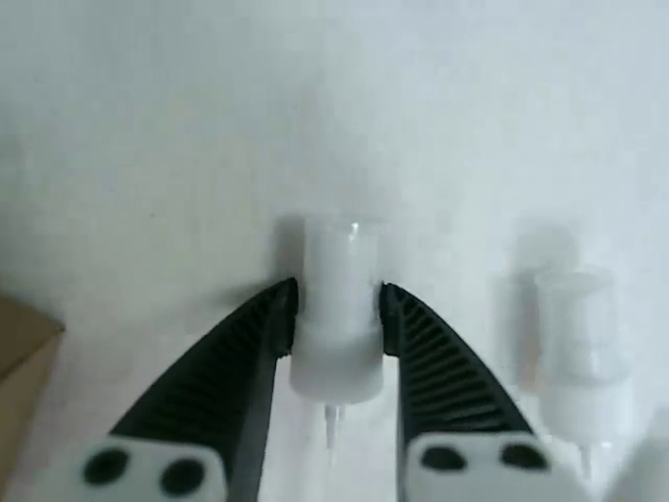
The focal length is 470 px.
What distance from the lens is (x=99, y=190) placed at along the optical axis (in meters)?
0.120

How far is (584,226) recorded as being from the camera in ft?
0.425

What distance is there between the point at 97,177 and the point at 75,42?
0.032 meters

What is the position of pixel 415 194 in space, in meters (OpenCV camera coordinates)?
(0.019, -0.015, 0.125)

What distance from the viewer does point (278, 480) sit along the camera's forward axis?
5.43 inches

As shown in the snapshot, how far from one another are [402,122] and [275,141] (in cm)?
3.3

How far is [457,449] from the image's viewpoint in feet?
0.252

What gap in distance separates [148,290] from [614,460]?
14.5 cm

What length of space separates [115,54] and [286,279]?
0.227 ft

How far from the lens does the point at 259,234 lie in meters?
0.124

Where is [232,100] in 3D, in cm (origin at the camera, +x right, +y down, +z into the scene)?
(-2.8, -3.8, 11.8)

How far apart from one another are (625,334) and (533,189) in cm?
5.1

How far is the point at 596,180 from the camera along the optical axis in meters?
0.128

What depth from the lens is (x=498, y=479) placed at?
7.1 cm

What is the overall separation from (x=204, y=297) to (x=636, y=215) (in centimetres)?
12.0

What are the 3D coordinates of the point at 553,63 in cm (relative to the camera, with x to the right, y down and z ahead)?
(5.4, -4.8, 12.2)

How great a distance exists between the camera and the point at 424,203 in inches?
4.95

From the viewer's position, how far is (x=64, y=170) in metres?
0.118
